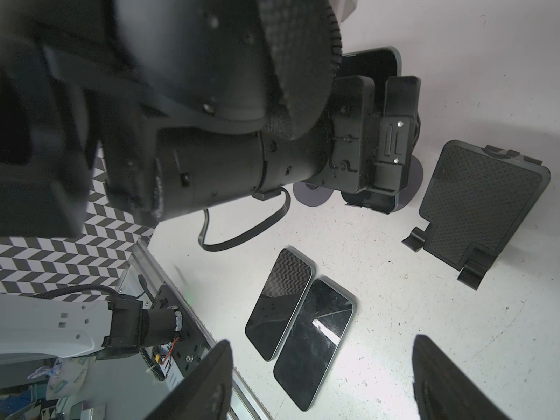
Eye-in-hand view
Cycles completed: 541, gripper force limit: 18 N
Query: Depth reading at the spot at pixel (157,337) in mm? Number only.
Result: 444
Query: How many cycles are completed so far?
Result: 541 cycles have been completed so far.
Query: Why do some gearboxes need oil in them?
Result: The oil cuts friction and wear between the gear teeth and carries heat away.
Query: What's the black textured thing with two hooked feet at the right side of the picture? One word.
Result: Stand
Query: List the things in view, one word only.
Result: Robot, phones, stands, table, cables
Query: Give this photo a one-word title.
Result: Workbench
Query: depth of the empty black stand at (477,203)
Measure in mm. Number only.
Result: 156
